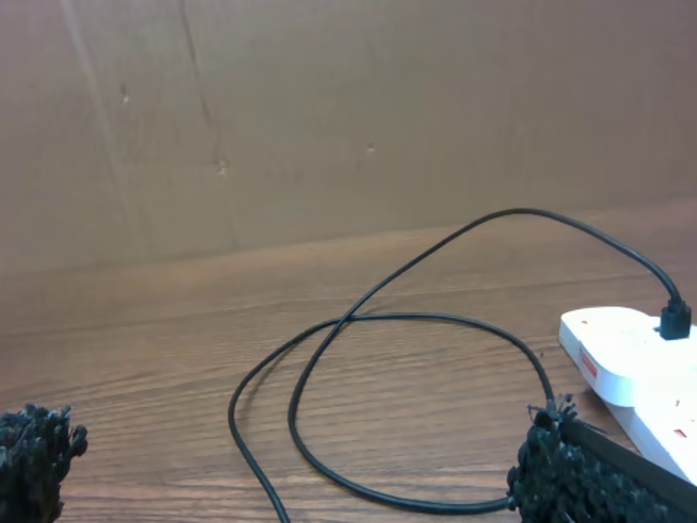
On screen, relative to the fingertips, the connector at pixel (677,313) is higher.
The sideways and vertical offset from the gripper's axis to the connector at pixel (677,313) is 21.5 centimeters right and 6.8 centimeters down.
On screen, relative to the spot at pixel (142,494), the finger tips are higher.
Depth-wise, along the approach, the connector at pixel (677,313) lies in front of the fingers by 16.0 centimeters.
